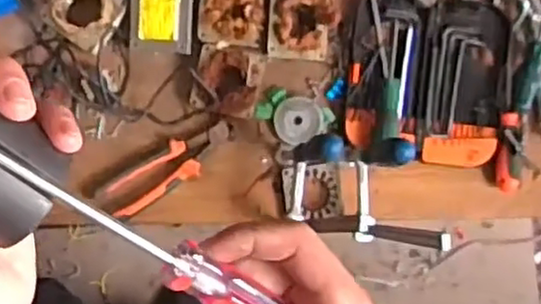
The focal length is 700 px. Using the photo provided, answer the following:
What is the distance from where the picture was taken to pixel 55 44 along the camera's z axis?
2.865ft

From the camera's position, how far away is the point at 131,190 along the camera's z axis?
874 mm

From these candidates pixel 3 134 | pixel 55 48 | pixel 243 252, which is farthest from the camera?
pixel 55 48

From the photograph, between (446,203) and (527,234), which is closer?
(446,203)

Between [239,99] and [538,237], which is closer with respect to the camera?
[239,99]

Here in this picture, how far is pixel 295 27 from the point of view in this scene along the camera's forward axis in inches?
36.02

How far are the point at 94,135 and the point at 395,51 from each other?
0.412 metres

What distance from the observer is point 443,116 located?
0.956 metres

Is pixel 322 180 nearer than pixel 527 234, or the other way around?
pixel 322 180

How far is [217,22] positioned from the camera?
880mm

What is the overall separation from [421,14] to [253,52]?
23.6 cm

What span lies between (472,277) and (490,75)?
0.927 m

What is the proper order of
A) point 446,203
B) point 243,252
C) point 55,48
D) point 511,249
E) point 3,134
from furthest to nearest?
point 511,249, point 446,203, point 55,48, point 243,252, point 3,134

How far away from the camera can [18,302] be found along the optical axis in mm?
279

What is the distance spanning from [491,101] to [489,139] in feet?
0.182

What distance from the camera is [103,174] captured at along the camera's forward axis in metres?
0.874

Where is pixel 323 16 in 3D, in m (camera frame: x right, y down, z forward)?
(0.065, -0.170, 0.907)

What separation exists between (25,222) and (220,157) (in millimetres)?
651

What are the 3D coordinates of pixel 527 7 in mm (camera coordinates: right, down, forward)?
(350, -196, 1003)

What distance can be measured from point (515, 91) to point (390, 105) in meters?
0.178

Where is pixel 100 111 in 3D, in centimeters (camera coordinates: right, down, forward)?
(-21.7, -5.2, 88.1)

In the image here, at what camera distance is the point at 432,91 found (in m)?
0.958

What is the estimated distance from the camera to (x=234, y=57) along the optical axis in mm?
879
